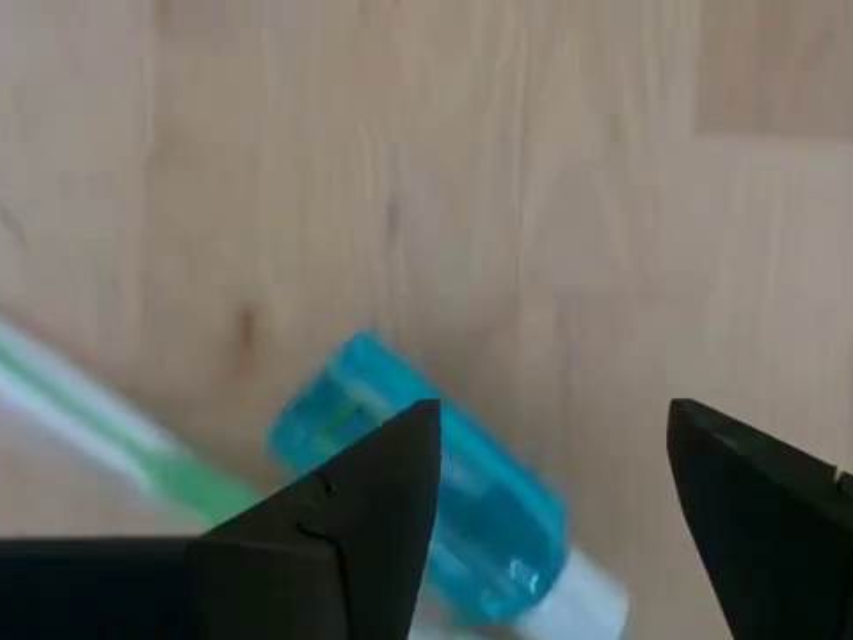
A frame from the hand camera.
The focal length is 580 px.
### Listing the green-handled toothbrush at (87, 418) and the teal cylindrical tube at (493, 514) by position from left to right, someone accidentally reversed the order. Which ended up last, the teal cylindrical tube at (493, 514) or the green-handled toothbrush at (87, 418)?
The green-handled toothbrush.

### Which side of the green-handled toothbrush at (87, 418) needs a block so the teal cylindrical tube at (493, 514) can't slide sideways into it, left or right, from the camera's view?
Right.

